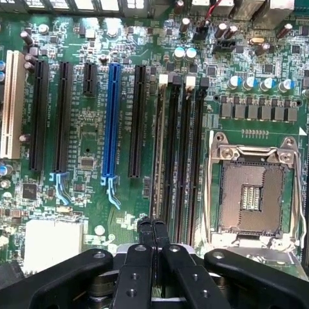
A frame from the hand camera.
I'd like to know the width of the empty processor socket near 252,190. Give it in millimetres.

Roughly 47 mm.

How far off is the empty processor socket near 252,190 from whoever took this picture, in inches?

Roughly 8.0 in.

